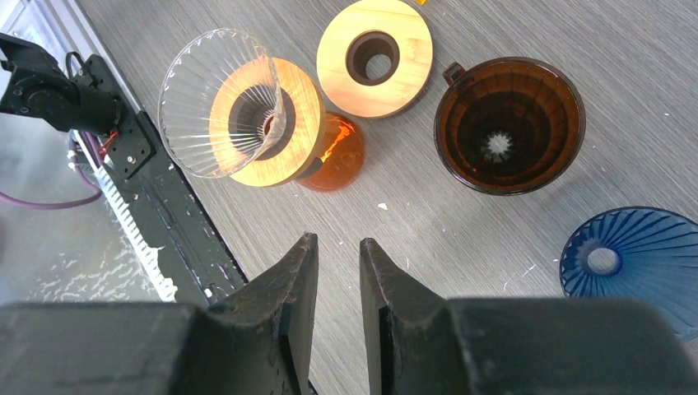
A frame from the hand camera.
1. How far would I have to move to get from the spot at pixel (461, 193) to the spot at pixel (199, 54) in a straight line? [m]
0.262
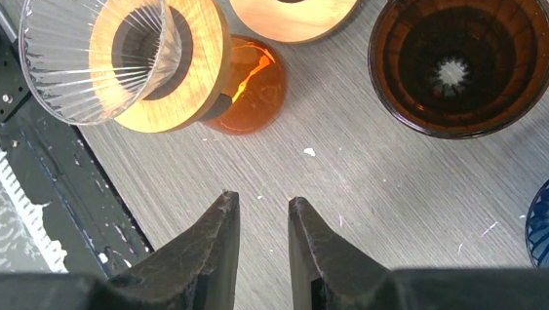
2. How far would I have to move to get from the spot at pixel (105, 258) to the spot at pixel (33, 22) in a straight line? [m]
0.291
